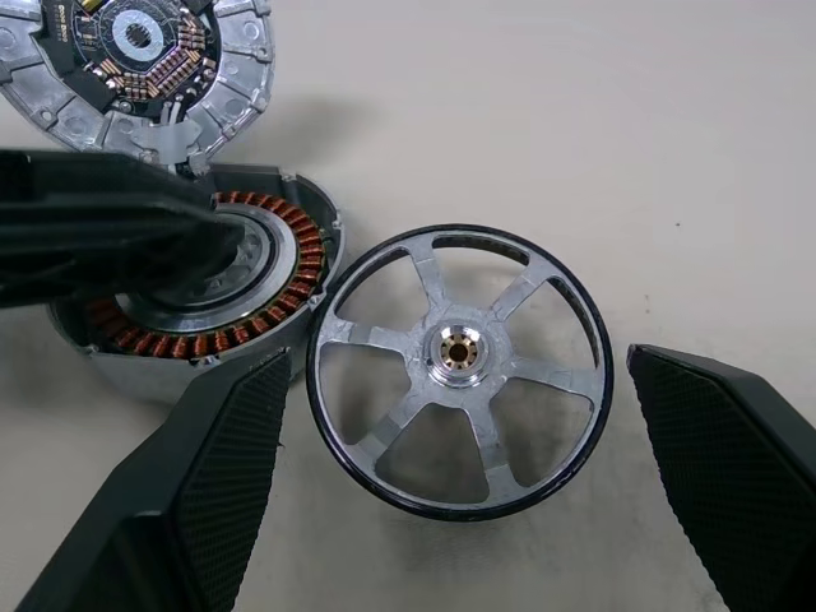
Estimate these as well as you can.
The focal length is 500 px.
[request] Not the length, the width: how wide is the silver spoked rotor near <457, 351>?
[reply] 3.2 inches
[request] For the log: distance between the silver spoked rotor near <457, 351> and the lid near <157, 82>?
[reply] 5.6 inches
